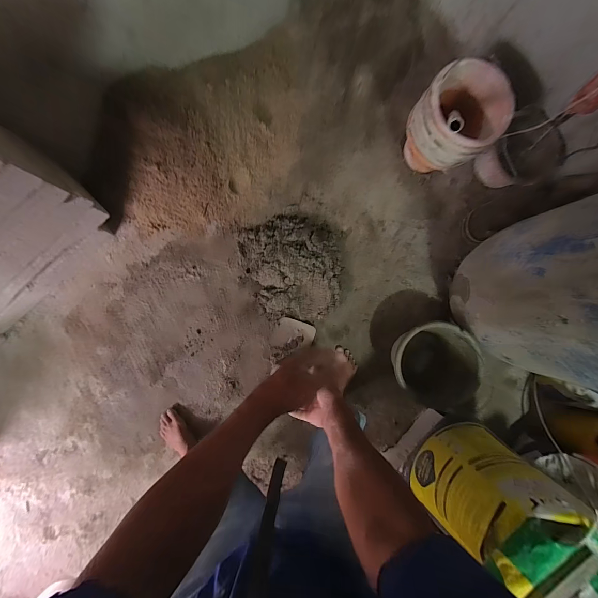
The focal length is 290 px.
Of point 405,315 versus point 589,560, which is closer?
point 589,560

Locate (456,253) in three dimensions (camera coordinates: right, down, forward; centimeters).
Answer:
(60.4, -17.7, 113.4)

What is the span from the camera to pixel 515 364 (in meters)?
0.899

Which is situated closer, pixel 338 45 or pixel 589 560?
pixel 589 560

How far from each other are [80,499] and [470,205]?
6.053 feet

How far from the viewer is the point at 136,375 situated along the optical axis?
3.585 feet

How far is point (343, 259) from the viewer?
1.135m

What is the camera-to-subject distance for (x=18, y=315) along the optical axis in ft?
3.380

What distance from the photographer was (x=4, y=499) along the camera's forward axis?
106.9 cm

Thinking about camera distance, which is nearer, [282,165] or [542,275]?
[542,275]

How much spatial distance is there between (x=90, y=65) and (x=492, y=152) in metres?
1.232

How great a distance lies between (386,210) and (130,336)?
1079 millimetres

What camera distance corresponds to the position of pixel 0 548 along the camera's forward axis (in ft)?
3.486

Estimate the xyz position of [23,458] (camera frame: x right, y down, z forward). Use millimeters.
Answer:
(-1010, 584, 1071)

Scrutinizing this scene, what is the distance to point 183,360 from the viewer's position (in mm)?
1106

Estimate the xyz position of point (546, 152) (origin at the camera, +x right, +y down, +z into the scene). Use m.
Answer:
(0.842, -0.500, 1.005)

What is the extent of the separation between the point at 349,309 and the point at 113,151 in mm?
986

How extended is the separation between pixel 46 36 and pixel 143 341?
87.4cm

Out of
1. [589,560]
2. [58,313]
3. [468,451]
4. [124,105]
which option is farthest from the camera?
[58,313]

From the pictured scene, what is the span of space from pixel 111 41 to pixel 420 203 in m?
1.085

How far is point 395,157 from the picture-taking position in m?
1.130

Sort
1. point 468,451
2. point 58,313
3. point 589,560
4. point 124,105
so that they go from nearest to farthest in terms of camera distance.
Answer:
1. point 589,560
2. point 468,451
3. point 124,105
4. point 58,313

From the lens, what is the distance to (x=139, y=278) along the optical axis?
1.098 meters
